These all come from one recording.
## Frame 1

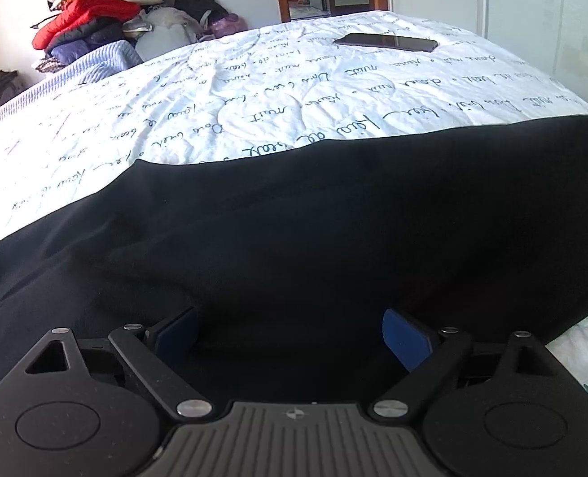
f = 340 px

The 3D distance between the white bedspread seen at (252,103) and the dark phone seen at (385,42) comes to 27.1 cm.
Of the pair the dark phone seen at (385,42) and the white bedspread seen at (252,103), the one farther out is the dark phone.
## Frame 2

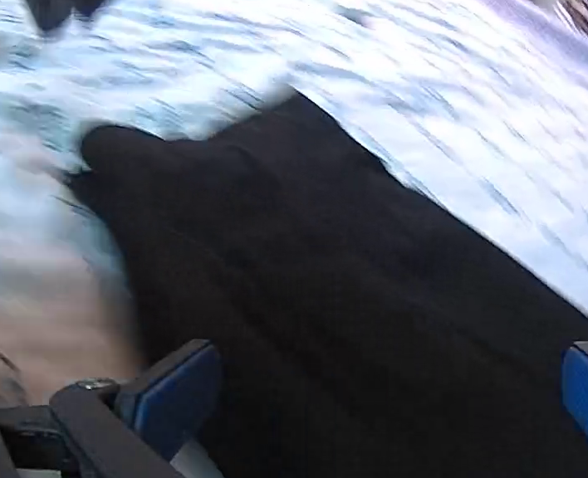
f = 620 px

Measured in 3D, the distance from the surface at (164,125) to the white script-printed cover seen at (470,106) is 30.5 cm.
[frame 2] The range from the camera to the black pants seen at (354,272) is 26.6 cm.
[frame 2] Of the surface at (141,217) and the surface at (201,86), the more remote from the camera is the surface at (201,86).
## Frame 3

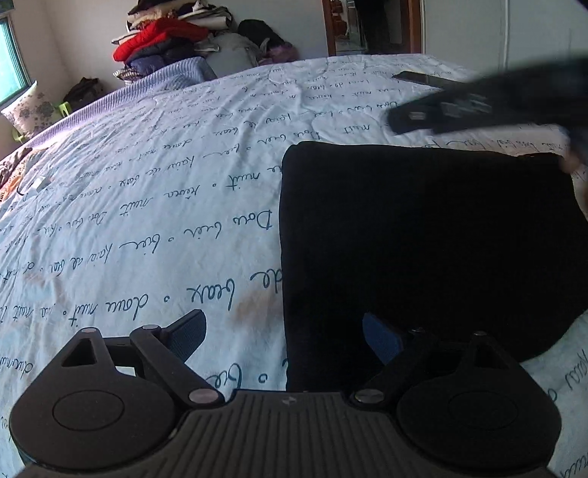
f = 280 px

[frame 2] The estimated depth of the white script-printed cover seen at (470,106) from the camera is 52.1 cm.
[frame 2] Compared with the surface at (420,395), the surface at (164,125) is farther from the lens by 10.2 cm.
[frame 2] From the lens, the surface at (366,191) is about 32.4 cm away.
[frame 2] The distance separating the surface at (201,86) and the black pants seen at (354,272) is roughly 17.3 cm.
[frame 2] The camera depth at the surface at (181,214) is 25.7 cm.
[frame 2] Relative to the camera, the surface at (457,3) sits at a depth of 94.7 cm.
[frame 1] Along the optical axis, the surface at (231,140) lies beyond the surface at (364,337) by 15.0 cm.
